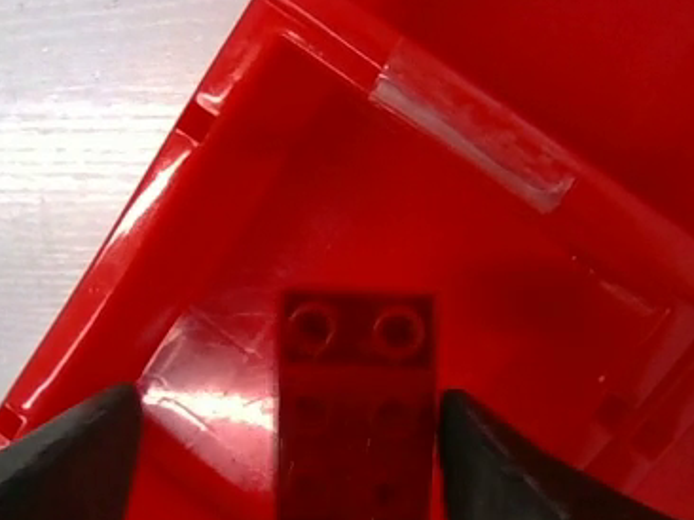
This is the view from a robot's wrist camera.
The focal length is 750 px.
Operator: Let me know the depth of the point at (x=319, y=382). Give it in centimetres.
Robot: 14.5
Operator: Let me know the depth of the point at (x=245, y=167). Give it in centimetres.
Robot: 19.6
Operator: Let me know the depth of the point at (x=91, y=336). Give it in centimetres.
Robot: 17.5
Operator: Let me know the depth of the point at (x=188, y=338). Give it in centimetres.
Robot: 24.8
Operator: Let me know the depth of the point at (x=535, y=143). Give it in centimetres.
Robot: 15.2
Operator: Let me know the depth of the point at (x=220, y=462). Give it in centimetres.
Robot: 25.1
